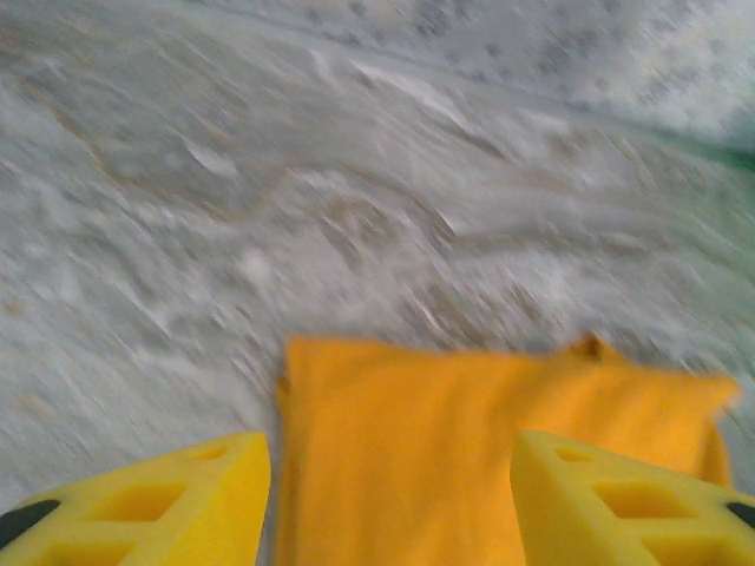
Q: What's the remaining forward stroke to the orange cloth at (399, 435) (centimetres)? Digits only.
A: 10.5
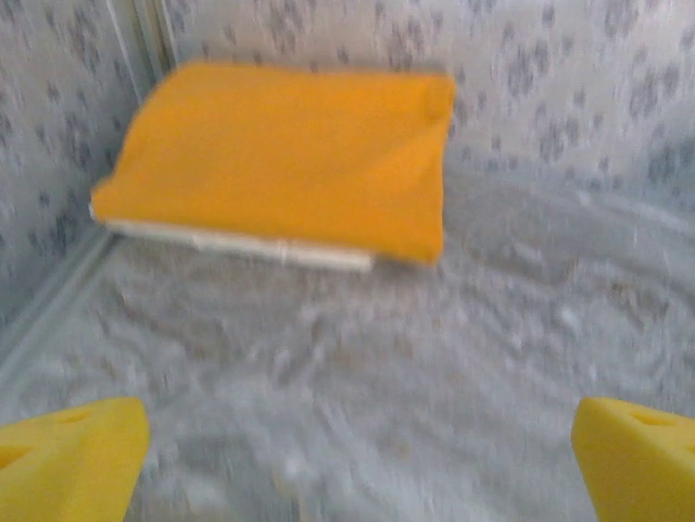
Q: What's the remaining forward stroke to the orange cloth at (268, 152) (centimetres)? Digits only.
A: 27.2
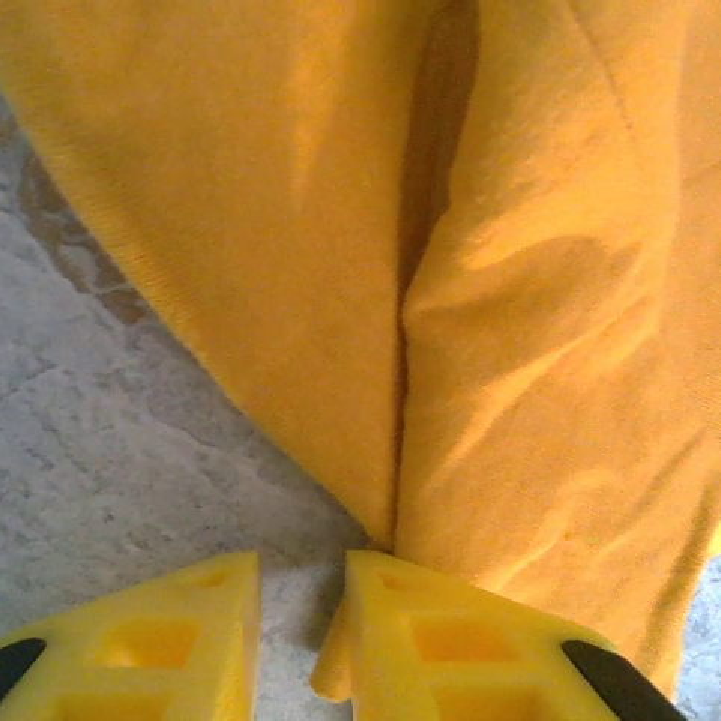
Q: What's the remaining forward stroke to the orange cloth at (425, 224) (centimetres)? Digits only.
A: 1.2
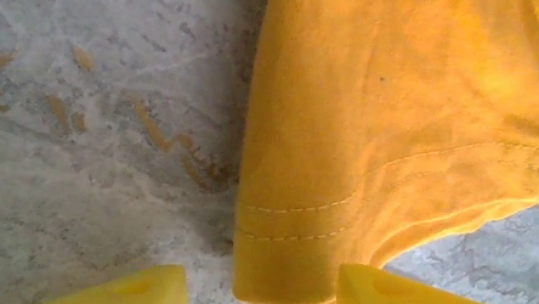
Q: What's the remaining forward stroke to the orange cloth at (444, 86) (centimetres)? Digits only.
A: 5.2
